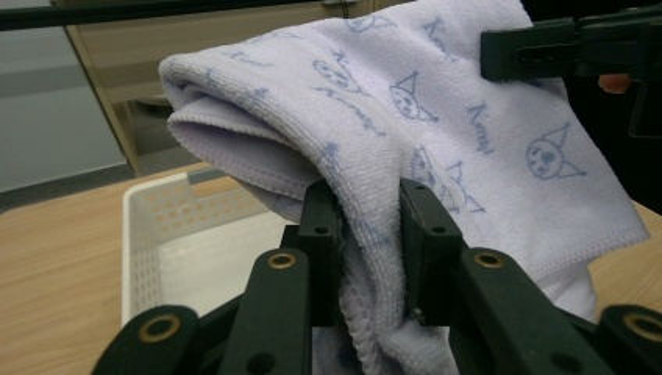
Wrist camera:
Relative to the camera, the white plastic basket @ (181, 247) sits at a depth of four hundred two millimetres.
